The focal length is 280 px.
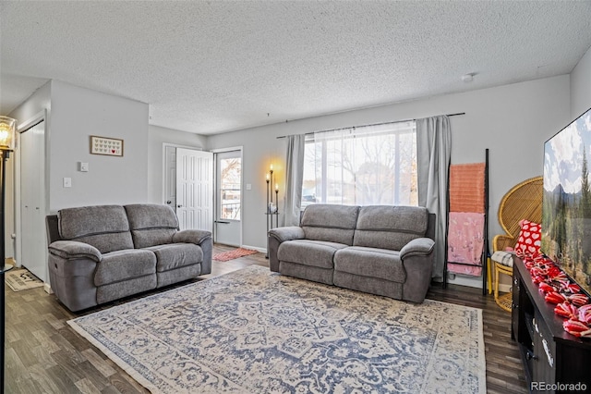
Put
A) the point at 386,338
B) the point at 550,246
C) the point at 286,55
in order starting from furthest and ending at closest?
the point at 286,55 → the point at 386,338 → the point at 550,246

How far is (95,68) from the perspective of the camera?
2.98 metres

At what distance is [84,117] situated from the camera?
353cm

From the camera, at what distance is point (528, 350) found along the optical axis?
1.91 meters

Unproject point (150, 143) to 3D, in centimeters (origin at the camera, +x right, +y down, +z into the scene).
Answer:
(-284, -104, 552)

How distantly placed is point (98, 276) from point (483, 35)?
4105 mm

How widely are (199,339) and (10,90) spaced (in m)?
4.01

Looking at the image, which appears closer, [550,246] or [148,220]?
[550,246]

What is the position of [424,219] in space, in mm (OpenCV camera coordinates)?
(1646, 289, 3594)

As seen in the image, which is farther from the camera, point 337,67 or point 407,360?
point 337,67

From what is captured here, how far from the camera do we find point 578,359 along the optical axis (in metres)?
1.08

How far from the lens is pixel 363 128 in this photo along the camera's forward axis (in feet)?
14.5

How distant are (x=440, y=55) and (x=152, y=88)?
130 inches

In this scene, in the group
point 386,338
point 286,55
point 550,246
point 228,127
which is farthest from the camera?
point 228,127

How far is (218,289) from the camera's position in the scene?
11.1 feet

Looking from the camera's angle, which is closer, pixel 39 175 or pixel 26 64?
pixel 26 64

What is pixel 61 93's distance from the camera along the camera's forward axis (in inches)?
131

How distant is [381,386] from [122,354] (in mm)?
1800

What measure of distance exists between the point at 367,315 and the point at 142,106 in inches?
161

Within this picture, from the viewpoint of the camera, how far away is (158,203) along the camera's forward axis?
5.61m

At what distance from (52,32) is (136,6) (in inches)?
37.1

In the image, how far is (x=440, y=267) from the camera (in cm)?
375

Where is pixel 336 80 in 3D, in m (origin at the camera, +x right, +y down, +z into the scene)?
(0.48, -1.36, 3.30)
